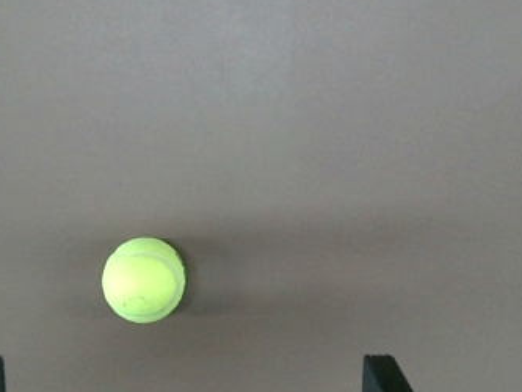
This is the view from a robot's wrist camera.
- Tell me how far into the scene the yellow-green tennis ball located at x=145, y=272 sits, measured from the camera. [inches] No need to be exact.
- Approx. 18 in.
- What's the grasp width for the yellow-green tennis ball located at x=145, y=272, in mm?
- Approx. 62 mm.
